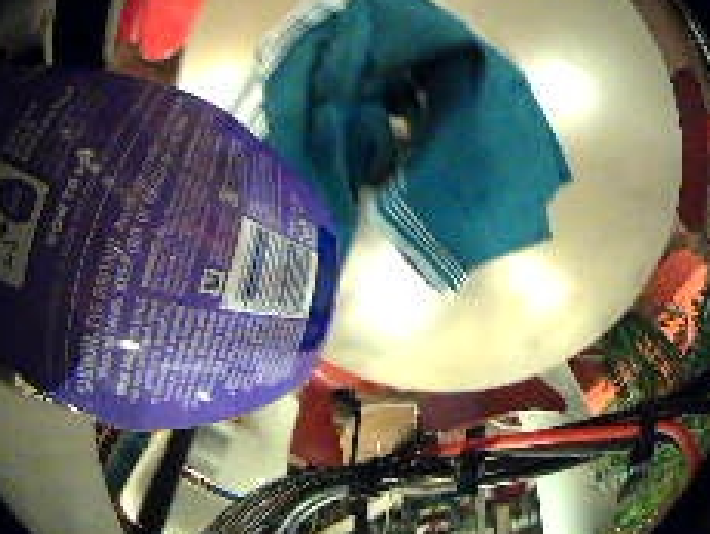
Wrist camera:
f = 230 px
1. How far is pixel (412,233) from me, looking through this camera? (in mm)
242 mm
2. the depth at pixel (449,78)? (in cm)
10.9 cm
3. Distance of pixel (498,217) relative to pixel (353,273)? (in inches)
8.0 in
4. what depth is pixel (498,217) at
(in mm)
256 mm
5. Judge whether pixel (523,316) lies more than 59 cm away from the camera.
No
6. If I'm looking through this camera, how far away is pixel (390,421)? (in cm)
239.6 cm
